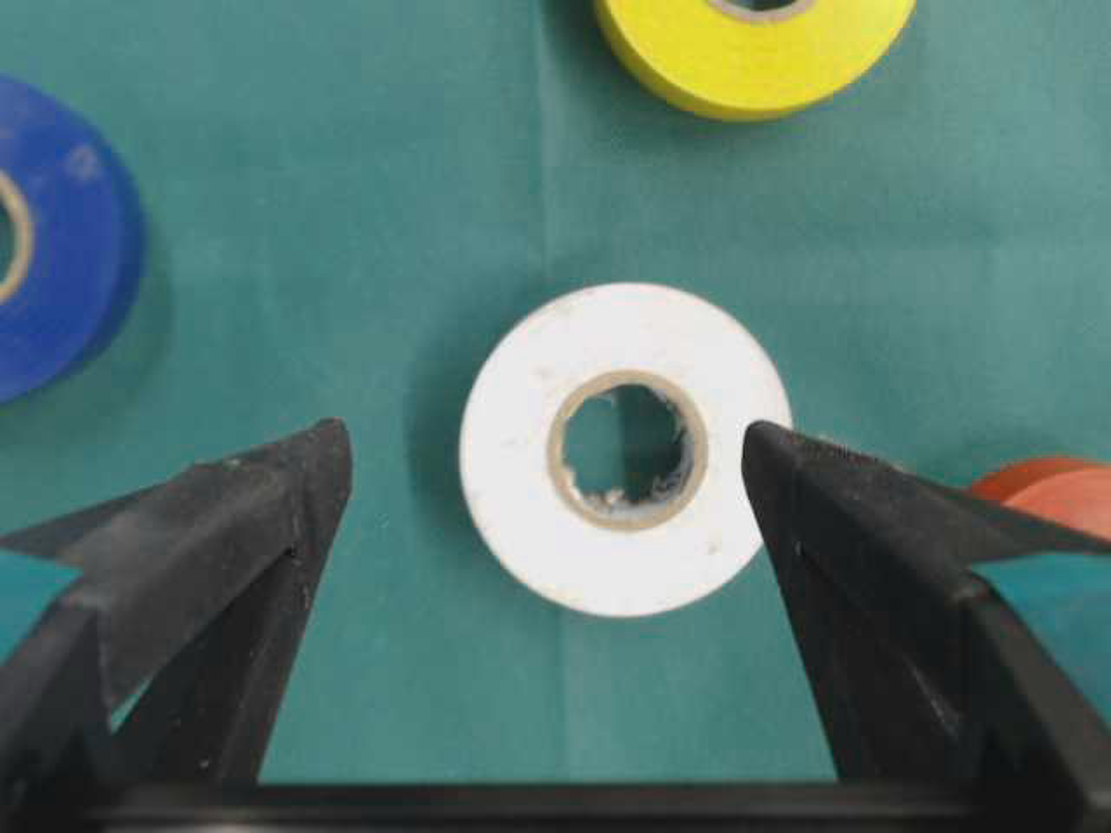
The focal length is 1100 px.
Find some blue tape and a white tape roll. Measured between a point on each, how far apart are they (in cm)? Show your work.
Blue tape: pixel (63, 313), depth ≈ 24.1 cm
White tape roll: pixel (599, 556), depth ≈ 24.9 cm
Difference in the image plane ≈ 13.0 cm
Depth difference = 24.9 - 24.1 = 0.8 cm
Distance = sqrt(difference in the image plane^2 + depth difference^2) = sqrt(13.0^2 + 0.8^2) = 13.0 cm
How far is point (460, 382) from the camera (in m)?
0.26
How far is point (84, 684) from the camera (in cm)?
9.1
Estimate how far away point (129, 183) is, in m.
0.25
